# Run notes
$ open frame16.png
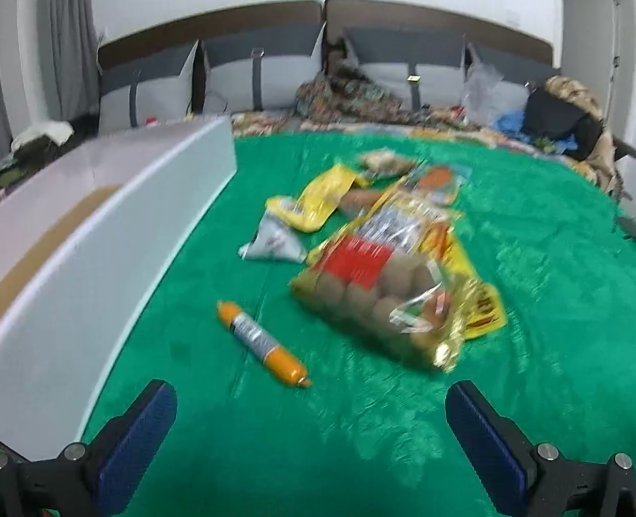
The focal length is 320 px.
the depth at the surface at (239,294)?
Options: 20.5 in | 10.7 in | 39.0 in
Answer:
10.7 in
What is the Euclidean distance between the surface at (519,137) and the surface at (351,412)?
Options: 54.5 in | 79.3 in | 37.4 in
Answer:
54.5 in
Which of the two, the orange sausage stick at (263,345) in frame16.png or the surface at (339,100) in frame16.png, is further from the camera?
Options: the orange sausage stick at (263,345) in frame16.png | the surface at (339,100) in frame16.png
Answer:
the surface at (339,100) in frame16.png
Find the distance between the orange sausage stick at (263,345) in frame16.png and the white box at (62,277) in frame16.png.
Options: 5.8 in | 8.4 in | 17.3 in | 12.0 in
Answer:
5.8 in
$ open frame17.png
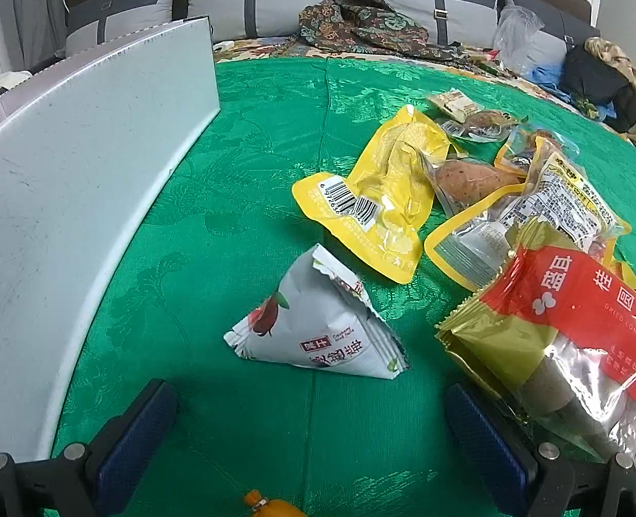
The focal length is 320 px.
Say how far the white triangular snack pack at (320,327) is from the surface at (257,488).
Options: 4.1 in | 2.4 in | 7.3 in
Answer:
2.4 in
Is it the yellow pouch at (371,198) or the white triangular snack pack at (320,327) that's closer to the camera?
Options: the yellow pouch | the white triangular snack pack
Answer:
the white triangular snack pack
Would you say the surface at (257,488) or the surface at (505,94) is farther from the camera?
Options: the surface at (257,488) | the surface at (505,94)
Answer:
the surface at (505,94)
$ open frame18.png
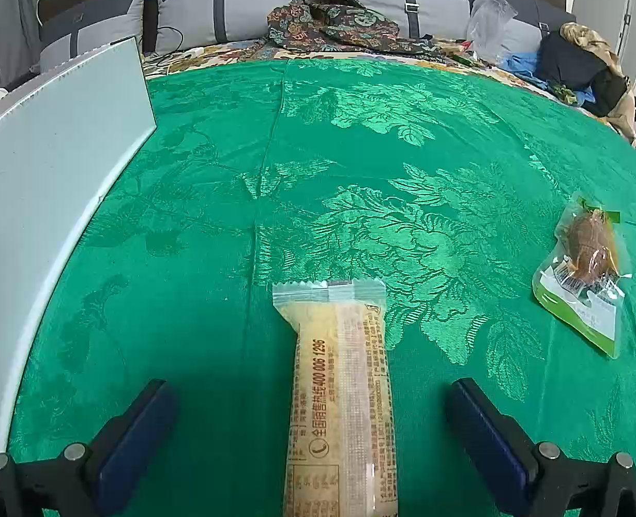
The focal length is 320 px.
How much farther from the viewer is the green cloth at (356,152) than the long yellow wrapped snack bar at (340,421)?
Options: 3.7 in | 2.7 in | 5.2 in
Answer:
5.2 in
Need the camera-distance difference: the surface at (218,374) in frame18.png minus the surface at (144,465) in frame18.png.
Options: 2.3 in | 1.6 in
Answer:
1.6 in
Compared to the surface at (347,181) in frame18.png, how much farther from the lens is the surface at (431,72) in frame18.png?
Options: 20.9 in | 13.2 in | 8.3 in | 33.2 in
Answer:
8.3 in
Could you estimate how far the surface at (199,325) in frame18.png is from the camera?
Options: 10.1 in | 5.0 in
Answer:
5.0 in
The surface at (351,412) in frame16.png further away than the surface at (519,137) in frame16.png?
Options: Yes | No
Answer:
No
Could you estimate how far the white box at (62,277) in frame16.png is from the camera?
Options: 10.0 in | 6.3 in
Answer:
6.3 in
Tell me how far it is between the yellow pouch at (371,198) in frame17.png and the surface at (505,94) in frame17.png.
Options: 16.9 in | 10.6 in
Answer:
16.9 in
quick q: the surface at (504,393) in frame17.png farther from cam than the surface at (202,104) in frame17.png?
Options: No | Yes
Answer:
No
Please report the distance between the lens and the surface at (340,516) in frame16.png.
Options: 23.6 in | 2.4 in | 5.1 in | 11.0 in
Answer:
5.1 in
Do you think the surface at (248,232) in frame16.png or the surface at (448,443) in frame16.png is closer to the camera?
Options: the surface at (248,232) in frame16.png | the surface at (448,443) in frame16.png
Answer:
the surface at (448,443) in frame16.png
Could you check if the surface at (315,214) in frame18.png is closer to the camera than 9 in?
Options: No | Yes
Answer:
Yes
